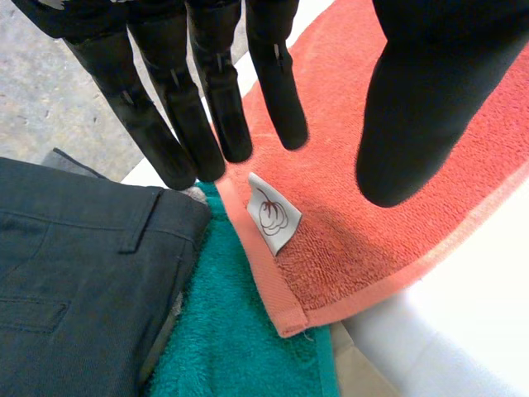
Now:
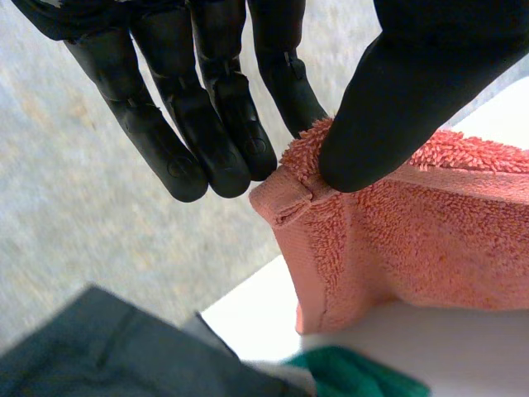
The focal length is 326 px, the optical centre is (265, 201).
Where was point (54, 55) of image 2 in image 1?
out of view
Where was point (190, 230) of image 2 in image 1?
[68, 100]
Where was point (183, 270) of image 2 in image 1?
[75, 148]
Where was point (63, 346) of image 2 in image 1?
out of view
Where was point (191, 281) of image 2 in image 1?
[89, 159]
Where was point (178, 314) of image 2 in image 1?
hidden
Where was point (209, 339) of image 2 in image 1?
[74, 170]
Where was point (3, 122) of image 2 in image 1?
out of view
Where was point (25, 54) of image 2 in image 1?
out of view
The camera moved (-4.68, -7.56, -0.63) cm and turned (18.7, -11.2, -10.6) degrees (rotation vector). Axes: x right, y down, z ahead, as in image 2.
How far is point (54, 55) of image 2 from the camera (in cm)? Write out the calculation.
Same point in image 1: out of view, so can't triangulate
Depth ~ 48.6 cm
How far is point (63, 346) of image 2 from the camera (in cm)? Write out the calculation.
Same point in image 1: out of view, so can't triangulate
Depth ~ 24.6 cm
